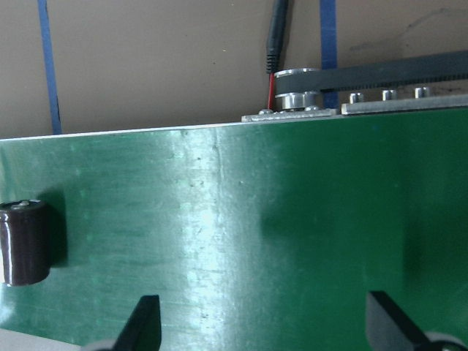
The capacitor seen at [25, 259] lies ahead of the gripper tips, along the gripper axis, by 6.6 centimeters.
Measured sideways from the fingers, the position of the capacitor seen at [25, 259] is 15.3 centimeters to the left.
